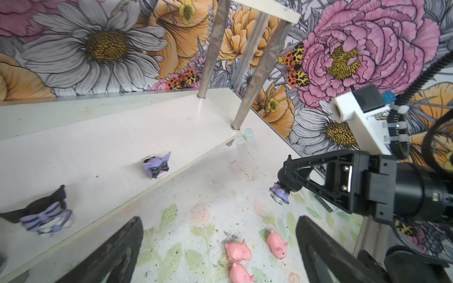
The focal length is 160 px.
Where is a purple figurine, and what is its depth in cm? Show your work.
Pixel: (157, 165)
Opposite edges: (143, 169), (167, 164)
Size in the image = √((167 - 143)² + (169 - 164)²) = 25 px
Actual size ≈ 3.9 cm
Distance = focal length · actual size / size in the image = 160 · 3.9 / 25 = 25.0 cm
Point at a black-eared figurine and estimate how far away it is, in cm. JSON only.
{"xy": [46, 213], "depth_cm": 17.5}
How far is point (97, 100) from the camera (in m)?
0.47
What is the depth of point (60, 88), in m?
0.44
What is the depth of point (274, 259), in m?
0.33
